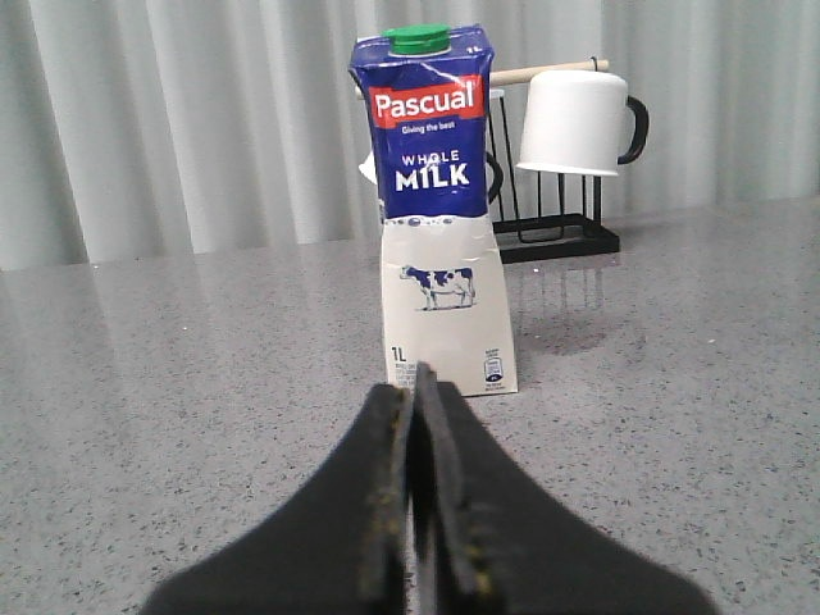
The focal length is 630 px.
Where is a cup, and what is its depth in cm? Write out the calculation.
Pixel: (573, 121)
Edge pixels: (580, 173), (590, 72)
Size in the image = √((590 - 580)² + (173 - 72)²) = 101 px
Real size ≈ 8.6 cm
Distance = focal length × real size / size in the image = 630 × 8.6 / 101 = 53.6 cm
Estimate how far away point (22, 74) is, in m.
0.739
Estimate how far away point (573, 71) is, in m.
0.557
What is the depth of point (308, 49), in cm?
72.7
